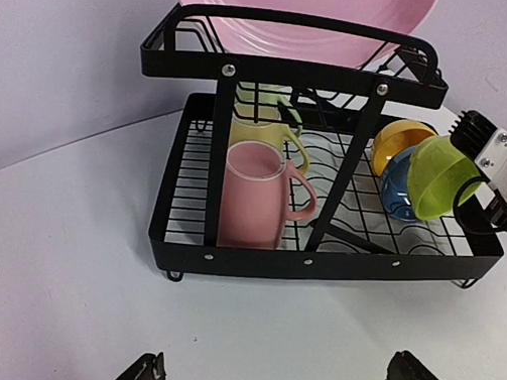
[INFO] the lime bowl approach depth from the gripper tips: 24.1 centimetres.
